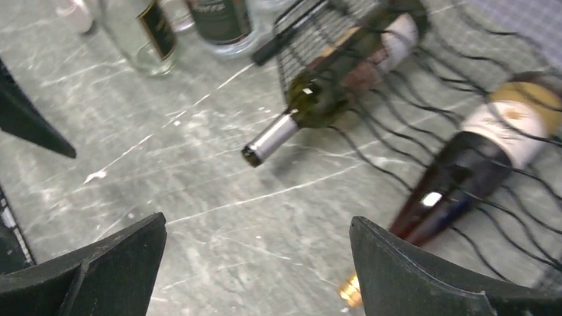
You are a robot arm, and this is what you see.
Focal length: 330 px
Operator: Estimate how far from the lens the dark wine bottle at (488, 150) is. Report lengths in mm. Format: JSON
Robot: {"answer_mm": 334}
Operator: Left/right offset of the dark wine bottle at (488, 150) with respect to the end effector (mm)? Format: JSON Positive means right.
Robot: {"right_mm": 229}
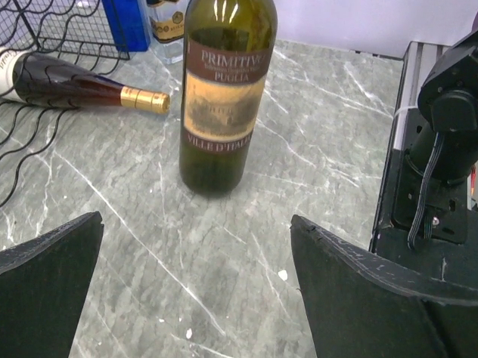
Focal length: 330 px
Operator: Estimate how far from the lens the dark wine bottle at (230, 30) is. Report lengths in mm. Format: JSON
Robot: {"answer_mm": 233}
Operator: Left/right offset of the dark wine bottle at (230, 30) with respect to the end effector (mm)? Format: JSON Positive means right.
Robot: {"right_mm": 20}
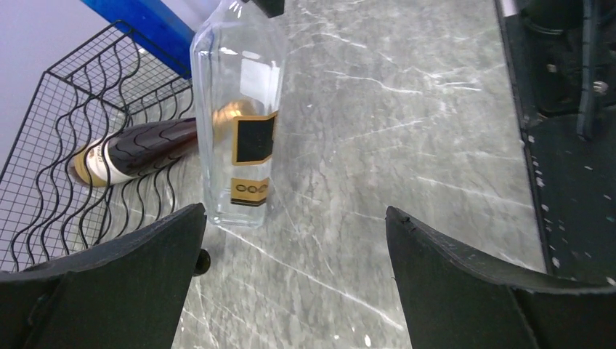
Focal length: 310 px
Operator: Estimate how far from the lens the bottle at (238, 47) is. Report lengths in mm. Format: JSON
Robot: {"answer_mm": 205}
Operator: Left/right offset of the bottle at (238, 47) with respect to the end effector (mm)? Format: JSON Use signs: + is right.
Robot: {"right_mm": -40}
